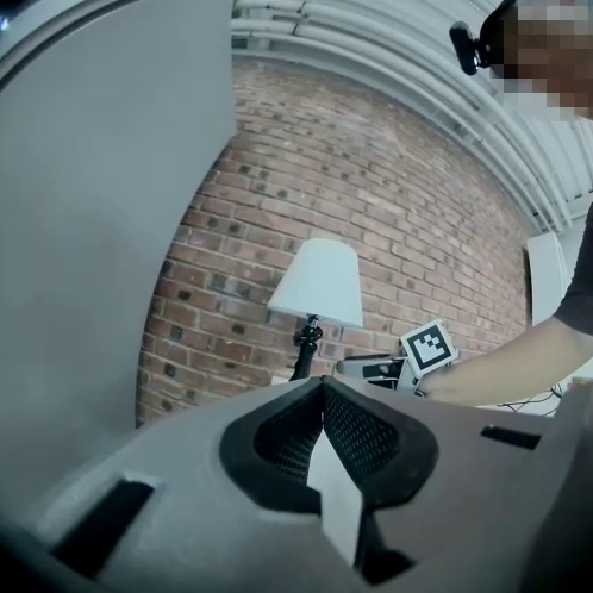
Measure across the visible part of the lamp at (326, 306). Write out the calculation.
Physical size: about 16.7 cm
Edges: (277, 311), (361, 304)
Size in pixels = sqrt((361 - 277)^2 + (311 - 304)^2) = 84 px
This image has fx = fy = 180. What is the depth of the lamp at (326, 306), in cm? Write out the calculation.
Distance from the camera = focal length * physical size / size in pixels = 180 * 16.7 / 84 = 35.8 cm
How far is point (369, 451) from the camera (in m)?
0.060
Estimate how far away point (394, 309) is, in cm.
60.7
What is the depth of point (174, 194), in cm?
34.6
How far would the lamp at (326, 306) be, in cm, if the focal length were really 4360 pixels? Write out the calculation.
Distance from the camera = focal length * physical size / size in pixels = 4360 * 16.7 / 84 = 866.8 cm
